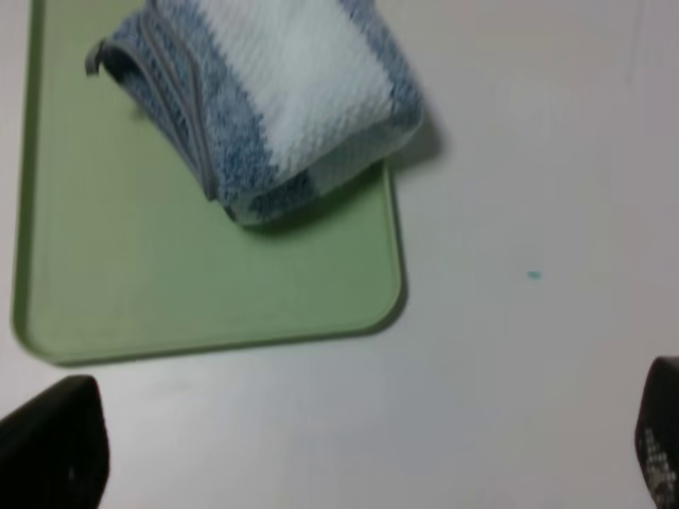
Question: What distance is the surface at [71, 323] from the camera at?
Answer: Roughly 44.3 cm from the viewpoint.

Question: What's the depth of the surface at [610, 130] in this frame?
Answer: Estimated at 48.0 cm.

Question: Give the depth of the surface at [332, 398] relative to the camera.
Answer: Close to 42.8 cm.

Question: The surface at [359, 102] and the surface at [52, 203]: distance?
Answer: Just about 23.7 cm.

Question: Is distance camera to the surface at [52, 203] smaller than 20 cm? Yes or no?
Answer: No

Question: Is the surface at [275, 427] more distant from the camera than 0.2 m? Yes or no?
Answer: Yes

